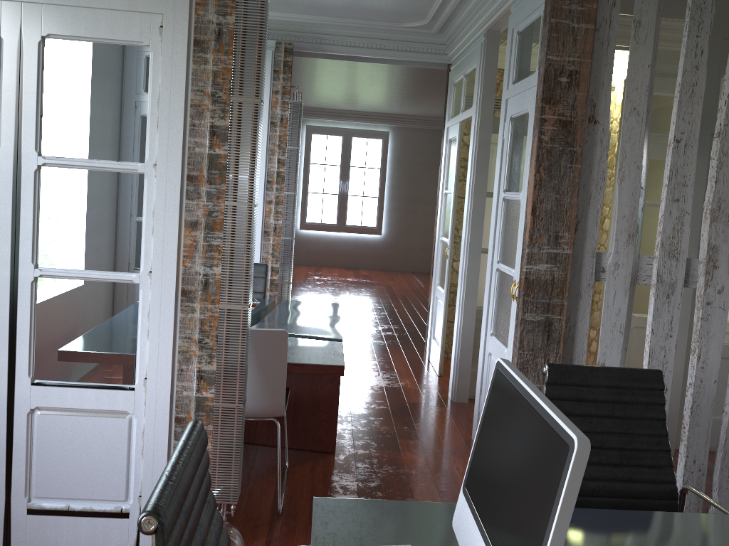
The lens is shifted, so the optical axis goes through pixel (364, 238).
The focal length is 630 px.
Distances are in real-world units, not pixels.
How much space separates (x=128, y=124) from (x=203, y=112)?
0.98ft

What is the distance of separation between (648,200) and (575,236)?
5.85 meters

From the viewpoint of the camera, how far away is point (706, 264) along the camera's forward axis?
8.22 feet

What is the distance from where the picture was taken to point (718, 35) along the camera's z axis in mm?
3859

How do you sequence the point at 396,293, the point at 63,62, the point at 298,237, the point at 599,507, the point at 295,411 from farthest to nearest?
the point at 298,237, the point at 396,293, the point at 295,411, the point at 63,62, the point at 599,507

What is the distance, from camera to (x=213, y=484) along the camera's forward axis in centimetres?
250

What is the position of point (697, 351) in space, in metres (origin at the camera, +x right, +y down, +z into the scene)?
(1.34, 0.46, 2.54)

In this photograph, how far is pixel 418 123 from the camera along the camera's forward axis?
12018 mm

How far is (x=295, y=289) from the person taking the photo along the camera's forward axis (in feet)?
30.6

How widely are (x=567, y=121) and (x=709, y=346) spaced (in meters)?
1.09

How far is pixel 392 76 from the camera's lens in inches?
313

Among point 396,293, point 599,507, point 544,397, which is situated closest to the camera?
point 544,397

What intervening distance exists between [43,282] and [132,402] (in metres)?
0.58

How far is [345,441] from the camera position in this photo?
3928 mm

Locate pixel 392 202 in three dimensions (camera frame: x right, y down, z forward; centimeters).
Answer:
(54, -67, 1219)

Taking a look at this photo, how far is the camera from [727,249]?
251cm

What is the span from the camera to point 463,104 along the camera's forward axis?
5220mm

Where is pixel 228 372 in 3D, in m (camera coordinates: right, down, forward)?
(-0.53, 0.53, 2.46)

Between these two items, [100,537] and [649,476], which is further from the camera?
[100,537]

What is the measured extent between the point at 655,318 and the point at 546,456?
167 cm

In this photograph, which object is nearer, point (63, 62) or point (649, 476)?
point (649, 476)

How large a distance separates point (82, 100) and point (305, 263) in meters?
9.84

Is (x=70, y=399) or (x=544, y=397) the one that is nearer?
(x=544, y=397)
